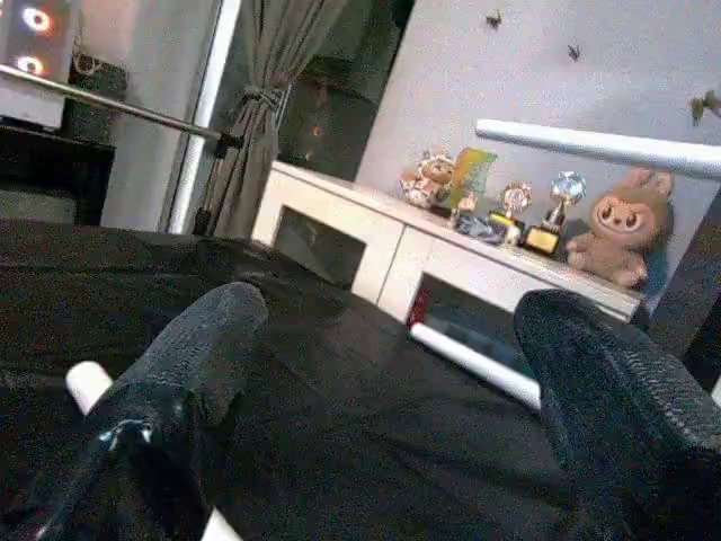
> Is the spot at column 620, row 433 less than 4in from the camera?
yes
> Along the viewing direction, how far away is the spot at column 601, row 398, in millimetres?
about 71mm
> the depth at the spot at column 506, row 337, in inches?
about 31.0in
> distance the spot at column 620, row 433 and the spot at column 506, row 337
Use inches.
about 29.8in
